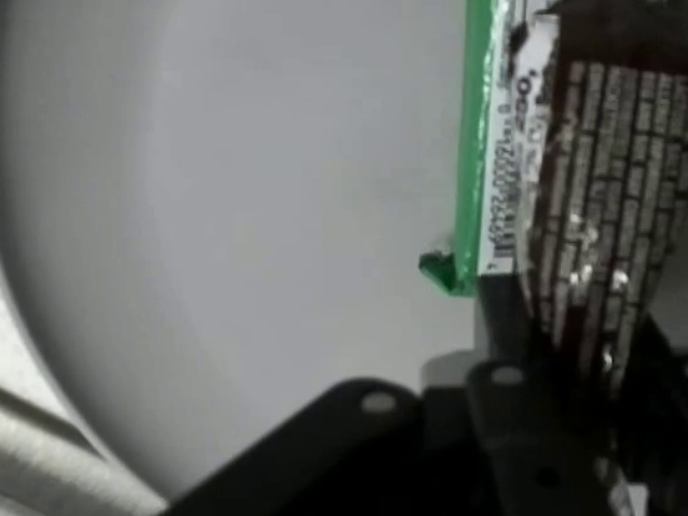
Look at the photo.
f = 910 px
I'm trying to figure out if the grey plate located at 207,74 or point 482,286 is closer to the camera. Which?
point 482,286
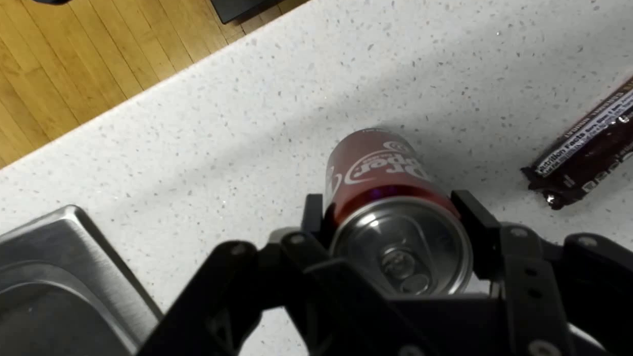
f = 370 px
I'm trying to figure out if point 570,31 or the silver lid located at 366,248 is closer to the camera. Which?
silver lid located at 366,248
